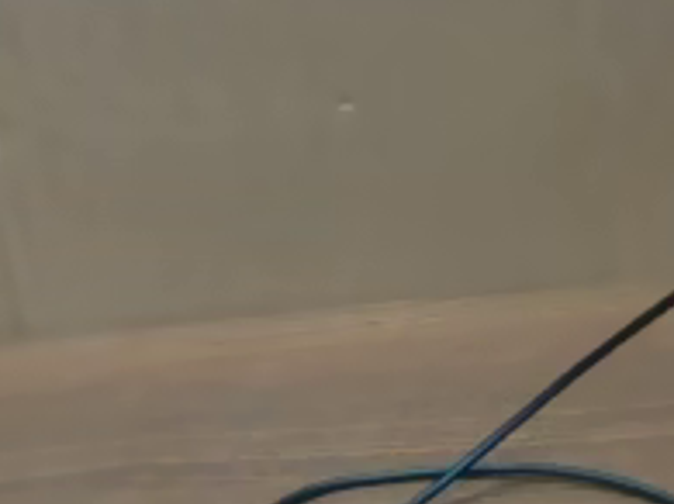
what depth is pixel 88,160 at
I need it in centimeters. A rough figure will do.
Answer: About 62 centimeters
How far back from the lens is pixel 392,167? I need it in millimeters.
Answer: About 622 millimeters
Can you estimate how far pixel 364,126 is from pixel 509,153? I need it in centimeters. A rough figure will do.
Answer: About 8 centimeters
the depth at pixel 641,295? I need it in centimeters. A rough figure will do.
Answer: About 63 centimeters
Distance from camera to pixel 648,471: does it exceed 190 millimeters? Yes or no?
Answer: Yes
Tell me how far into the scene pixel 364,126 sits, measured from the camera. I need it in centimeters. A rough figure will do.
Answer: About 61 centimeters
